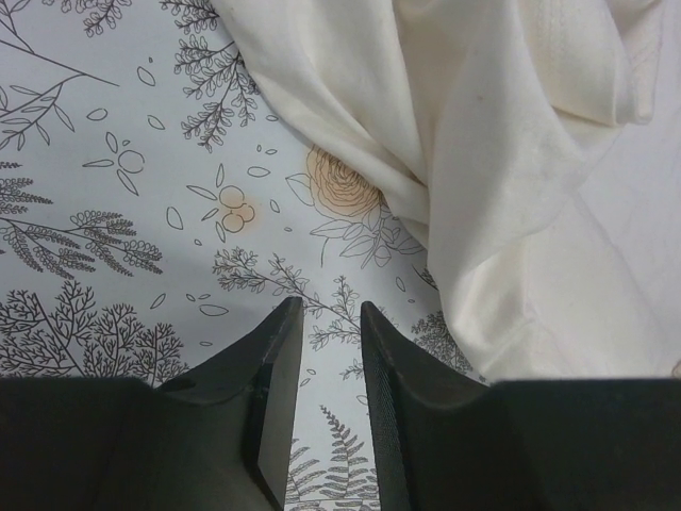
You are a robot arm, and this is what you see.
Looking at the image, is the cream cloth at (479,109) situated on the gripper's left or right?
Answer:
Right
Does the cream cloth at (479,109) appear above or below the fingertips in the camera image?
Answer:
Above
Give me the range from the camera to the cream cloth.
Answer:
Approx. 131 mm
